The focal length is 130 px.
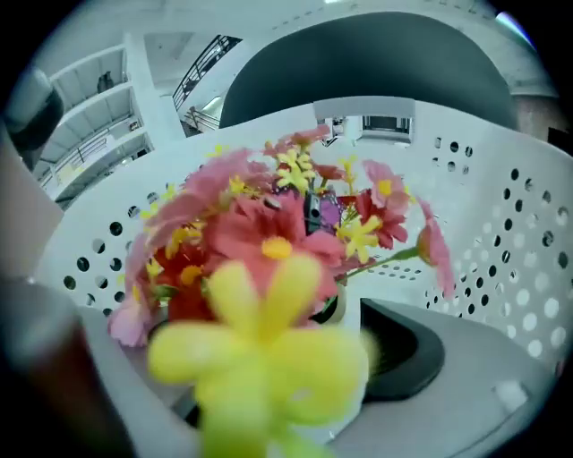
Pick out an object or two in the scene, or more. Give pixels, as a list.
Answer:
- small white pot [354,309]

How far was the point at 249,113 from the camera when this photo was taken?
0.173 meters
